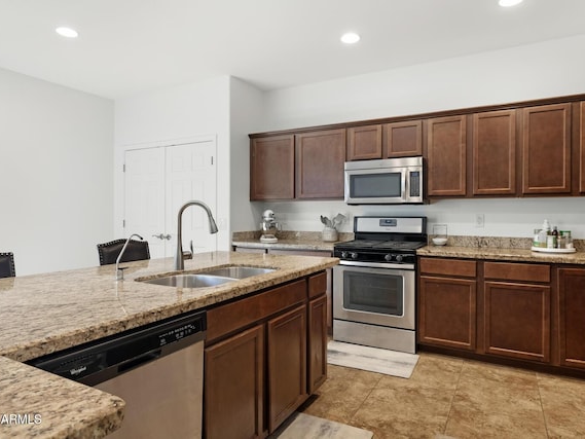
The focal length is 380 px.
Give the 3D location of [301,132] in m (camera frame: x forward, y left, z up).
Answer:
(4.11, -0.10, 0.96)

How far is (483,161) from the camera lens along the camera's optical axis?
3245 millimetres

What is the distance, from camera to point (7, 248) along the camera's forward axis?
395cm

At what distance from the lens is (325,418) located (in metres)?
2.26

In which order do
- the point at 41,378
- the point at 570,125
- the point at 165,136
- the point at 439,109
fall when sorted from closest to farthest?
the point at 41,378
the point at 570,125
the point at 439,109
the point at 165,136

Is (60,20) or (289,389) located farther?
(60,20)

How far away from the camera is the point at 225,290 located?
1553 mm

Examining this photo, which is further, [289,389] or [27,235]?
[27,235]

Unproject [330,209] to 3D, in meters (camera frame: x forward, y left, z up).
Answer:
(4.32, -0.44, 0.12)

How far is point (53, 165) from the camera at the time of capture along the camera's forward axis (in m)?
4.38

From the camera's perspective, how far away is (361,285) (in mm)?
3467

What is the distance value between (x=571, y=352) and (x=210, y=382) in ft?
8.91

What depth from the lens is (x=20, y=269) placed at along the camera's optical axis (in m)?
4.07

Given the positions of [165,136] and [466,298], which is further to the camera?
[165,136]

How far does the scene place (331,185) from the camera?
3956 mm

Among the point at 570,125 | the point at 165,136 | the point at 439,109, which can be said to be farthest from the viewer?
the point at 165,136

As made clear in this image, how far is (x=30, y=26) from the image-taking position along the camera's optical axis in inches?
121

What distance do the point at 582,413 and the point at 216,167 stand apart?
375cm

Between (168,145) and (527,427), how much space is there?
4.34 meters

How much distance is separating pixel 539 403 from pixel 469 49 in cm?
298

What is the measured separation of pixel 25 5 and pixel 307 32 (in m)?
2.11

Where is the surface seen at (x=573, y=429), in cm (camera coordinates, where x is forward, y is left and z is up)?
(214, -161, -120)

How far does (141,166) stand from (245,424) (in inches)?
155
